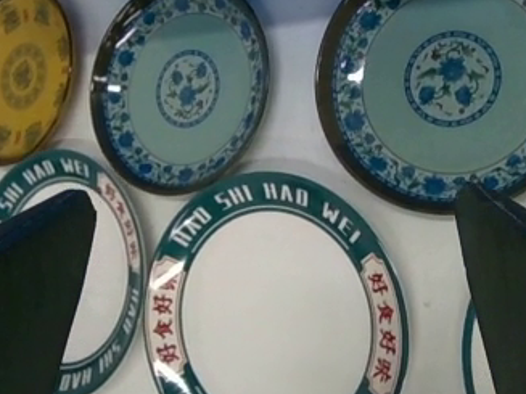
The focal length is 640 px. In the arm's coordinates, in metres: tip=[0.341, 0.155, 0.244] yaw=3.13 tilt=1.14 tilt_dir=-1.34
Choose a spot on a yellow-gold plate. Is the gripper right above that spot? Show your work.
Yellow-gold plate: pixel (12, 63)
Where the gripper would land: (483, 226)
Error right in the image ≈ -0.372 m
Error up in the image ≈ 0.144 m
Image right, in the arm's axes = (cos(yaw), sin(yaw)) = (cos(3.13), sin(3.13)) = (-1.000, 0.012)
Image up, in the arm's axes = (-sin(yaw), cos(yaw)) = (-0.012, -1.000)
Move = error right · image right + error up · image up = -0.372 · (-1.000, 0.012) + 0.144 · (-0.012, -1.000) = (0.370, -0.148) m
Goal = tip + move = (0.341, 0.155) + (0.370, -0.148) = (0.711, 0.007) m
Length of the move = √(0.370² + (-0.148)²) = 0.399 m
Lined up (within 0.02 m)? 0.399 ≥ 0.02, so no
